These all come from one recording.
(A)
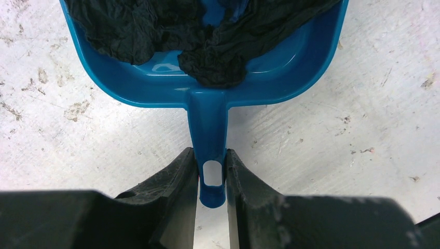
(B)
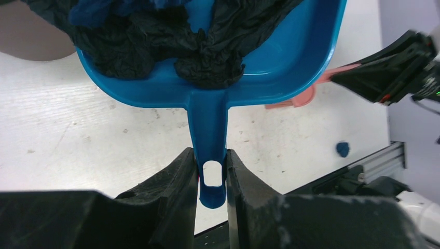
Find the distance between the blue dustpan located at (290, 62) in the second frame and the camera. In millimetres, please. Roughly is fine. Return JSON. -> {"result_mm": 121}
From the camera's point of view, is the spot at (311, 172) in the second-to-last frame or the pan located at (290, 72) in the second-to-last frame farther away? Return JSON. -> {"result": "spot at (311, 172) in the second-to-last frame"}
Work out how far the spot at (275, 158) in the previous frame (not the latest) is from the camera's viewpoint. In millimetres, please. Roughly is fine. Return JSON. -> {"result_mm": 166}
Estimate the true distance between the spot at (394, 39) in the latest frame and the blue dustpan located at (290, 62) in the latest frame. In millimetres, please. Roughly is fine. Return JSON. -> {"result_mm": 761}
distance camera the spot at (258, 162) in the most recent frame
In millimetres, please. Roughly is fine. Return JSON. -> {"result_mm": 508}
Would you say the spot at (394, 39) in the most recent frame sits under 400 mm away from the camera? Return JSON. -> {"result": false}
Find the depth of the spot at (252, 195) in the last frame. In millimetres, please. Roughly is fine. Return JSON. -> {"result_mm": 73}
